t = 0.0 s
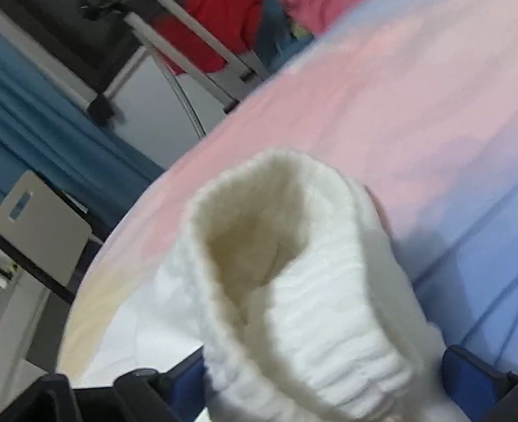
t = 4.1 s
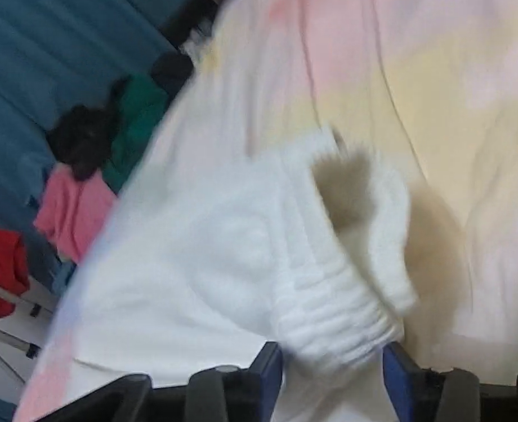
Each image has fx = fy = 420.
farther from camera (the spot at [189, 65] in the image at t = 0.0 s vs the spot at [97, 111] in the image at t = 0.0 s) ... spot at [97, 111] in the image at t = 0.0 s
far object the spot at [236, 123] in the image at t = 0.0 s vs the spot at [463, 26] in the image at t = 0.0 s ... spot at [236, 123] in the image at t = 0.0 s
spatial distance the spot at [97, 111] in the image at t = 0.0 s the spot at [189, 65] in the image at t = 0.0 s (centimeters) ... 87
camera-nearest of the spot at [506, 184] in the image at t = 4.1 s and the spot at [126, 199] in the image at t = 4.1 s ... spot at [506, 184] in the image at t = 4.1 s
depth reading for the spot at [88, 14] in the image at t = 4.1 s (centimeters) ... 134
